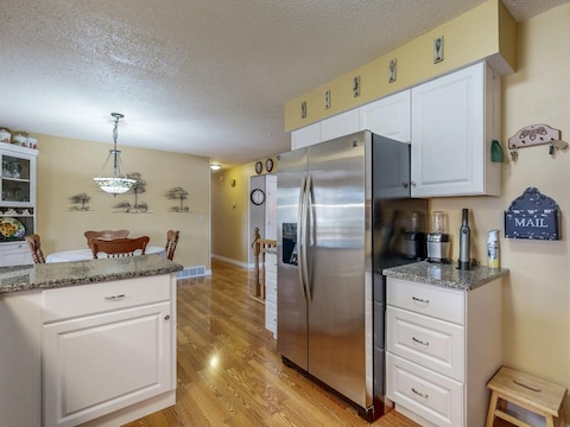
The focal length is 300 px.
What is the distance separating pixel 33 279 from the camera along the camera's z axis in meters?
1.62

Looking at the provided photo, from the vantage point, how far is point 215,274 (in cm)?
612

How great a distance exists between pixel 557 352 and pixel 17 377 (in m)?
2.75

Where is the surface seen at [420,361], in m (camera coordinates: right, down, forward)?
(0.77, 0.83, 1.65)

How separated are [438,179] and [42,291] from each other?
224cm

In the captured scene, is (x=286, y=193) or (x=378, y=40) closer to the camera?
(x=378, y=40)

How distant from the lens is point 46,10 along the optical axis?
1847 mm

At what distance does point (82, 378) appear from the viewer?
1668 mm

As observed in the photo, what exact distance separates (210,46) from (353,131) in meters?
1.21

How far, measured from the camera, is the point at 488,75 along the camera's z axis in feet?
5.57

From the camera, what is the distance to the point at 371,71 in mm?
2283

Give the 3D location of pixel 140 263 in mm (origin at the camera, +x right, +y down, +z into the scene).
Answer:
(-898, 318, 2006)

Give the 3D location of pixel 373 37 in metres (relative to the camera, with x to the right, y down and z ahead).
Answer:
(0.59, -1.16, 1.97)

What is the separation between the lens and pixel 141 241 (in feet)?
10.5

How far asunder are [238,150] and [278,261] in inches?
136

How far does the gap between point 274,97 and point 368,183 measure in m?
1.71

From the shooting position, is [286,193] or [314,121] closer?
[286,193]

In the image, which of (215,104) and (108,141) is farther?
(108,141)

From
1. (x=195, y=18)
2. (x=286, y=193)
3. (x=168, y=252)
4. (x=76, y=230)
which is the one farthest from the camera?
(x=76, y=230)

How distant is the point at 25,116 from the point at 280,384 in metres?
4.18

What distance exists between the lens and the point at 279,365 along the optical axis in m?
2.45

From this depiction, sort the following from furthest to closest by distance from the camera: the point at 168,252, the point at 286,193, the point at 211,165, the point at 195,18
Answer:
1. the point at 211,165
2. the point at 168,252
3. the point at 286,193
4. the point at 195,18

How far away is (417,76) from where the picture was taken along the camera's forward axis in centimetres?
195
